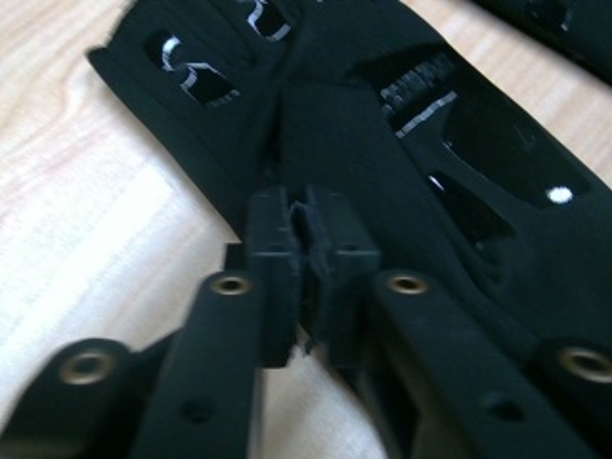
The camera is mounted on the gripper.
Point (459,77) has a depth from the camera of 14.6 cm.
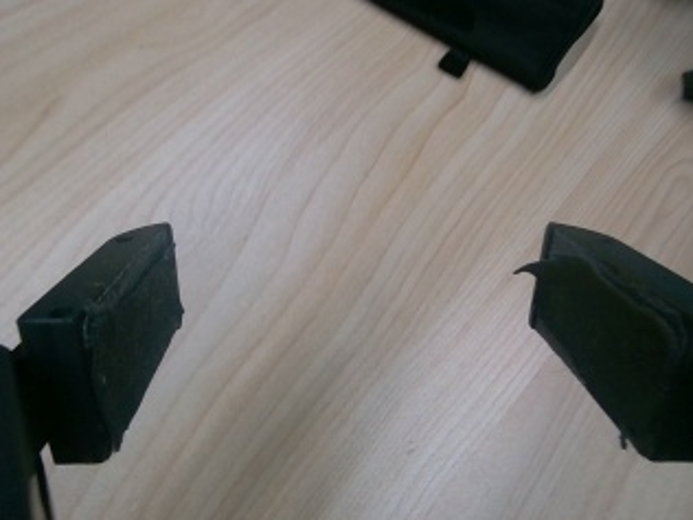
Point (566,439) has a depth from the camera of 18.1 cm.
